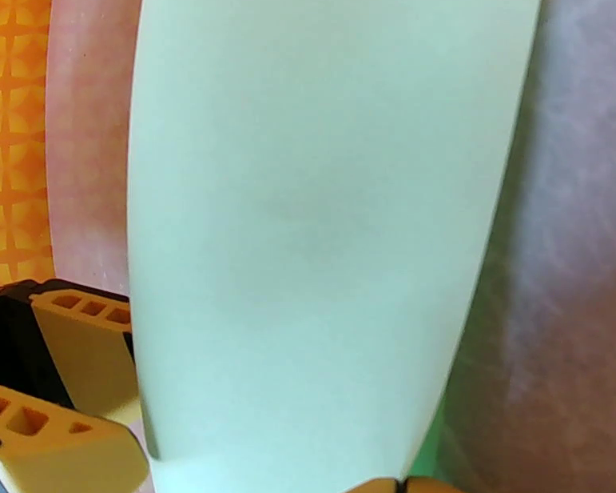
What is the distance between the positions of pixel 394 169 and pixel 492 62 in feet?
0.079

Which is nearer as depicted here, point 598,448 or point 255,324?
point 598,448

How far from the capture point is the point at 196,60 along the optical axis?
105 millimetres

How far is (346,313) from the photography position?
0.097 meters

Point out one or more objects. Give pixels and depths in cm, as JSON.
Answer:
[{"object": "sheet", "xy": [318, 216], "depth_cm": 9.7}]

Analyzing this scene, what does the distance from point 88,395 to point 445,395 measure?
0.138 metres

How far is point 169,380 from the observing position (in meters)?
0.123

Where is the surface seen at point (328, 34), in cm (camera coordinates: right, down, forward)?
(0.3, -3.8, 9.0)

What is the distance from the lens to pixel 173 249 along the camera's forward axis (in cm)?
11.5

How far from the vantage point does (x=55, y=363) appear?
0.570ft

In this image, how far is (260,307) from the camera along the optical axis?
10.6 centimetres

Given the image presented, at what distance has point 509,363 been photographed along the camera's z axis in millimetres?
78

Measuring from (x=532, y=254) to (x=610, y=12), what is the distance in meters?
0.036

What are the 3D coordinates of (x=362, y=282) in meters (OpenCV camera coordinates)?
(0.010, 0.006, 0.094)

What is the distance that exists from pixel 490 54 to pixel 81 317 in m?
0.152

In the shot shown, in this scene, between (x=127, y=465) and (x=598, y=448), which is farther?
(x=127, y=465)

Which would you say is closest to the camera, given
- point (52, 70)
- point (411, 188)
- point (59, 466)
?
point (411, 188)

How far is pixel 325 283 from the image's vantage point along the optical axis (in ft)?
0.322
